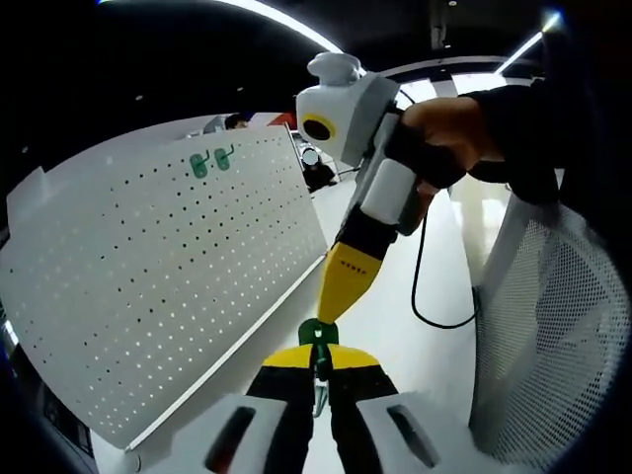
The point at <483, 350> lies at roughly 17 cm from the camera.
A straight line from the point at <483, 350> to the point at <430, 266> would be 22 cm long.
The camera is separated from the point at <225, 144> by 34 cm.
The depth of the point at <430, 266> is 37 cm.
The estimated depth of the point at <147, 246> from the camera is 22 cm.
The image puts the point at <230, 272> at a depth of 34 cm.
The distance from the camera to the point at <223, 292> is 33 cm.
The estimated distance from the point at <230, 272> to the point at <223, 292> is 4 cm.
